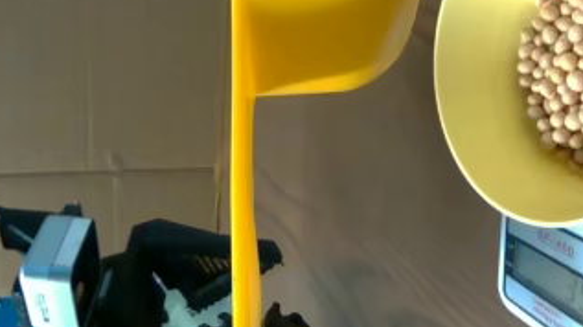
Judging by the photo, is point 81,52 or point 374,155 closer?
point 374,155

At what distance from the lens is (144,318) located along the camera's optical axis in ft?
1.089

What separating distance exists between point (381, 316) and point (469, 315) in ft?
0.393

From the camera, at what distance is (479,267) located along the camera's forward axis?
376mm

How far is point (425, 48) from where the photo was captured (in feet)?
1.385

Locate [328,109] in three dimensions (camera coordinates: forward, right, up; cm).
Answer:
(58.4, 3.4, 5.3)

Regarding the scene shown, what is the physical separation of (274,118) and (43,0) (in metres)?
0.415

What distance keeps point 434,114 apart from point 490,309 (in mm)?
131

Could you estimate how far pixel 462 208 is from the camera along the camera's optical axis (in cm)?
39.0

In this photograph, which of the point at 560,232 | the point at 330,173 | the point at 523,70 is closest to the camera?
the point at 523,70

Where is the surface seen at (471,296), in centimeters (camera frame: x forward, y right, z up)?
(38.3, 11.0, -8.2)

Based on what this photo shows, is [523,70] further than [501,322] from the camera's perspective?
No

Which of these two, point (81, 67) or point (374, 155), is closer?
point (374, 155)

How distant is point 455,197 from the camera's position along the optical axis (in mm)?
396

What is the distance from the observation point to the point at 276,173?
0.735 metres

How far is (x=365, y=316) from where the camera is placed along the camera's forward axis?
0.524 meters

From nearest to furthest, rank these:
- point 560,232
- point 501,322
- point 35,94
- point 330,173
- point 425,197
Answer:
point 560,232 → point 501,322 → point 425,197 → point 330,173 → point 35,94

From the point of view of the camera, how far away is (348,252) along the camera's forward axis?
1.797 ft

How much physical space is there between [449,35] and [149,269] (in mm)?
213

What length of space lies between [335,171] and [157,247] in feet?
0.852

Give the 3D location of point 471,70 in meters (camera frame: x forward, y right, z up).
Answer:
(0.260, 0.076, 0.040)

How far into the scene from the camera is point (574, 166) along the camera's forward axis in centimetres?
23.6

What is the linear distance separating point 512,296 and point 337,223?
0.258m
